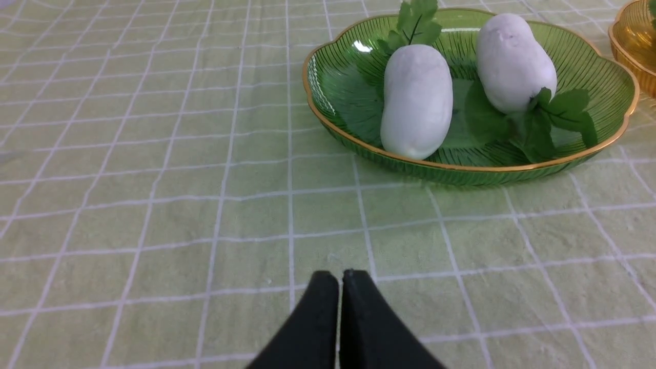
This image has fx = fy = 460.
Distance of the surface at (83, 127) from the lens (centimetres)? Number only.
39.5

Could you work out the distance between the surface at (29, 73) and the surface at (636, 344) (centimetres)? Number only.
55.4

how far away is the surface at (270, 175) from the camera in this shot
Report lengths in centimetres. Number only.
33.9

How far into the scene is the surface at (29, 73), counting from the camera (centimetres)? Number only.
47.3

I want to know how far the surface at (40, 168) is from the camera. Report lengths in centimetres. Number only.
35.6

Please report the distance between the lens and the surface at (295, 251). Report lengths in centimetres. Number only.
28.4

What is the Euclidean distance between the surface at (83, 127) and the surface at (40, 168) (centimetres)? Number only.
5.5

